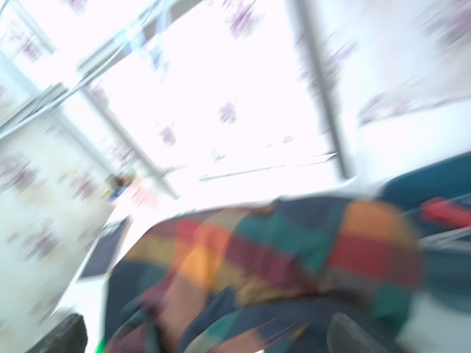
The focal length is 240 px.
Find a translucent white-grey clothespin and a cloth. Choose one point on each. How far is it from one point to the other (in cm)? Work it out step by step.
Translucent white-grey clothespin: at (441, 242), depth ≈ 30.5 cm
Cloth: at (231, 283), depth ≈ 26.3 cm
Difference in the image plane ≈ 26.9 cm
Depth difference = 30.5 − 26.3 = 4.2 cm
Total distance = √(difference in the image plane² + depth difference²) = √(26.9² + 4.2²) = 27.2 cm
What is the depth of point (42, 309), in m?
0.713
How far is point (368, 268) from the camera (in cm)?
22.3
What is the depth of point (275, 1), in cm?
45.6
